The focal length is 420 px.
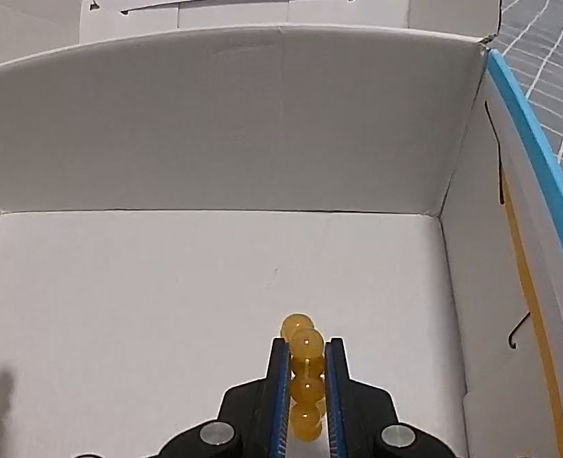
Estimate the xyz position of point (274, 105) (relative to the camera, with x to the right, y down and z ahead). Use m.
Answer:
(-0.004, -0.059, 0.197)

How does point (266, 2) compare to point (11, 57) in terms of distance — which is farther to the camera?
point (266, 2)

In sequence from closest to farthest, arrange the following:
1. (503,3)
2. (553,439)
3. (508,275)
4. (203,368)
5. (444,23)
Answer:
(553,439) < (508,275) < (203,368) < (444,23) < (503,3)

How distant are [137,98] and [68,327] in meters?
0.132

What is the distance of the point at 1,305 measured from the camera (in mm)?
228

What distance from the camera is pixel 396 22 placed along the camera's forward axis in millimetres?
360

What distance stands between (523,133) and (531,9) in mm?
630

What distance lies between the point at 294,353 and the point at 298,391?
1.1cm

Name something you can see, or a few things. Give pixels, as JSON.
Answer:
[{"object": "yellow bead bracelet", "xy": [305, 386]}]

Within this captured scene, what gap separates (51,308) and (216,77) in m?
0.165

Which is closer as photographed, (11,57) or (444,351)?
(444,351)

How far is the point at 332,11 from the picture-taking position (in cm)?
36.5

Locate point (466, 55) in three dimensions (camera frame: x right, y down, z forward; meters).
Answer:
(0.080, -0.077, 0.162)

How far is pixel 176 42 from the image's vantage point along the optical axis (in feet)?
0.566

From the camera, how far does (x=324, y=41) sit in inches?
6.60

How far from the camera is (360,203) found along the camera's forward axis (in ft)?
0.806

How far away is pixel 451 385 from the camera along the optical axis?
0.602 feet

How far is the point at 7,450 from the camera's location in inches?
6.70
